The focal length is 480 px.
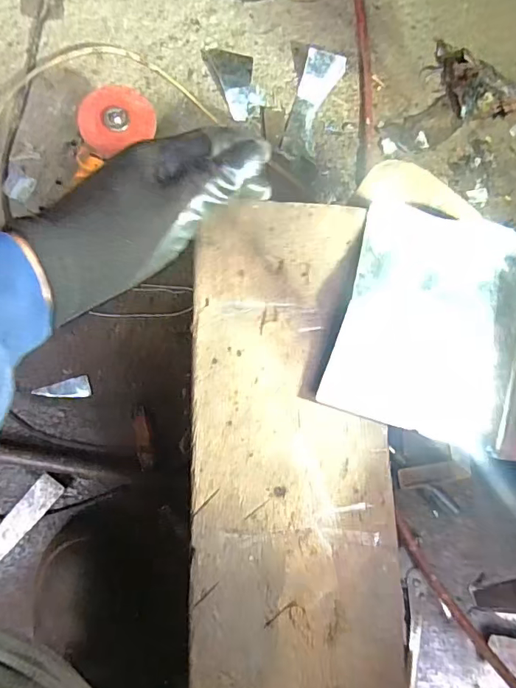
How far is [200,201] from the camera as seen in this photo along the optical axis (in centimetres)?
27.6

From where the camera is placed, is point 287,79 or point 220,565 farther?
point 287,79

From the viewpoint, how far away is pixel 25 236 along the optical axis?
248 millimetres

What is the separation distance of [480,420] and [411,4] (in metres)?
0.675

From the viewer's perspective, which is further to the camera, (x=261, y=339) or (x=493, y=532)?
(x=493, y=532)

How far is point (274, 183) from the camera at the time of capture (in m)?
0.678

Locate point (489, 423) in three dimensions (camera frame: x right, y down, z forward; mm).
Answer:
(181, 63, 379)

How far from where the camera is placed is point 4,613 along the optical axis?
0.589 meters

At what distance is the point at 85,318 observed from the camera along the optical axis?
2.048ft

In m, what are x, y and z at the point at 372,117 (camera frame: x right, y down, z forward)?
(0.166, -0.328, 0.698)

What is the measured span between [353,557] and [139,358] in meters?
0.388

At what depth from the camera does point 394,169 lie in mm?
429

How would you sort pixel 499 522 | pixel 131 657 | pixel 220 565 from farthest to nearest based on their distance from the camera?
pixel 499 522, pixel 131 657, pixel 220 565

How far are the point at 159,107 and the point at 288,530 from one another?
1.935 ft

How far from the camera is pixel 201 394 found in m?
0.349

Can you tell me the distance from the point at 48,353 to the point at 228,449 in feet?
1.180

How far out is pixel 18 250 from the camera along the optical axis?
246 millimetres

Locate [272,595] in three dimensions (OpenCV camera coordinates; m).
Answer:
(0.010, 0.181, 0.347)

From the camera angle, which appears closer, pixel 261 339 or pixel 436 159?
pixel 261 339

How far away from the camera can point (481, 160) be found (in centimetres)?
72.0

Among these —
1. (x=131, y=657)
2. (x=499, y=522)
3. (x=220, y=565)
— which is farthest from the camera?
(x=499, y=522)

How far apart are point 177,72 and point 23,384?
1.543 ft

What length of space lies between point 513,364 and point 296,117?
0.478 meters
